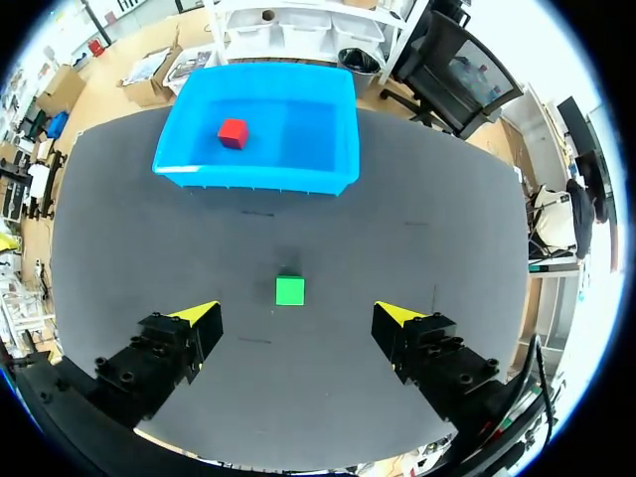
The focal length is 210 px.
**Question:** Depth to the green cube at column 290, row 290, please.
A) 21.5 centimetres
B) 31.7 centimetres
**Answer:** A

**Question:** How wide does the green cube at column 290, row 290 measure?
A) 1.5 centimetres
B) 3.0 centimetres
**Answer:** B

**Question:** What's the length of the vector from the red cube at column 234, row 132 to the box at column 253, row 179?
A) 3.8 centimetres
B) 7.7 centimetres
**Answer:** B

